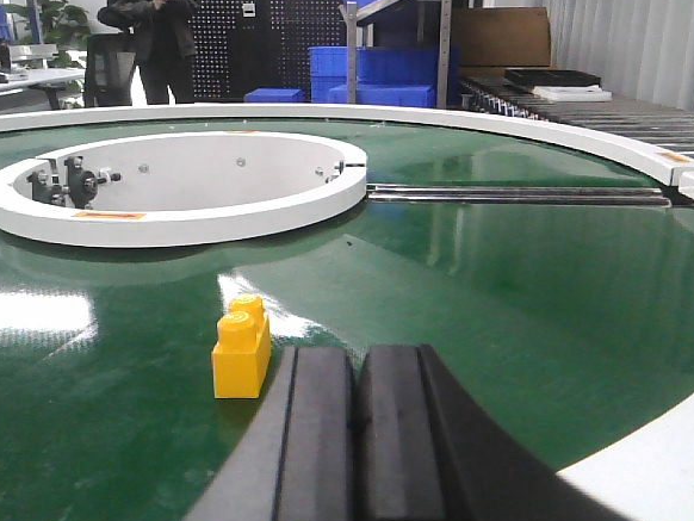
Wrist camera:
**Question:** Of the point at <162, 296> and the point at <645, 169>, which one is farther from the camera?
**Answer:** The point at <645, 169>.

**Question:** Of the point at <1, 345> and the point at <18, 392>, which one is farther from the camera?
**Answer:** The point at <1, 345>.

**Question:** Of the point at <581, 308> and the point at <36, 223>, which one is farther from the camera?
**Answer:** The point at <36, 223>.

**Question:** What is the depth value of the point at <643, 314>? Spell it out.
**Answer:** Fifty-five centimetres.

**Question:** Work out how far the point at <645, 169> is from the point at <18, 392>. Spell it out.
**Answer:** One hundred centimetres.

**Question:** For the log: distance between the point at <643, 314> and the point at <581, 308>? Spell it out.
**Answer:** Five centimetres.

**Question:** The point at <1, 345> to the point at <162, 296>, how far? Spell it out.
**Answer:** Fourteen centimetres.

